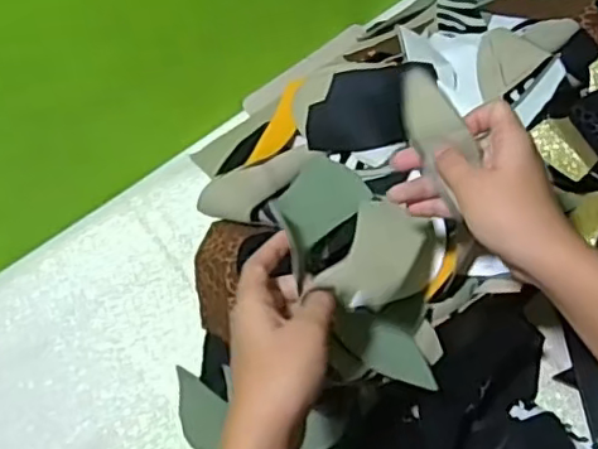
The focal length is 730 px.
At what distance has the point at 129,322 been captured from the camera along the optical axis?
72.1cm

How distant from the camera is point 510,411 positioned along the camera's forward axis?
554 millimetres

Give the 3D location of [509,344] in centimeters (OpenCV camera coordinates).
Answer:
(17.3, 9.9, 58.5)

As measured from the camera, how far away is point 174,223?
758 millimetres

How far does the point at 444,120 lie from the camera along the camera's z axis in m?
0.43

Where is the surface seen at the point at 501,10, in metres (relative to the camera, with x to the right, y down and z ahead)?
(0.186, -0.198, 0.637)

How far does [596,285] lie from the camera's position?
14.51 inches

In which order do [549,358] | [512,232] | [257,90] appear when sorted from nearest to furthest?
[512,232]
[549,358]
[257,90]

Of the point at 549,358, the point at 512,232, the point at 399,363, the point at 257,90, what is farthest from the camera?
the point at 257,90

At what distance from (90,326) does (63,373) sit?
0.04 m

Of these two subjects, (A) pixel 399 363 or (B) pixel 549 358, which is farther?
(B) pixel 549 358

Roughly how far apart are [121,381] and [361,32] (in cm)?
42.9

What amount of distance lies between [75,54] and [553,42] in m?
0.42

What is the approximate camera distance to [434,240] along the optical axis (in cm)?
53.9

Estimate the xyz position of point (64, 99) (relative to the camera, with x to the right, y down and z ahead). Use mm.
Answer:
(-202, -116, 706)

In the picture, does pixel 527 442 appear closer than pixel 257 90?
Yes

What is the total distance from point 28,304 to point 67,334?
57 millimetres

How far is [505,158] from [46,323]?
1.618ft

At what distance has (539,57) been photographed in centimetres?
56.4

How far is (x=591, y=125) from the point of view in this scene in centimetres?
52.6

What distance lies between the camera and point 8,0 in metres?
0.62
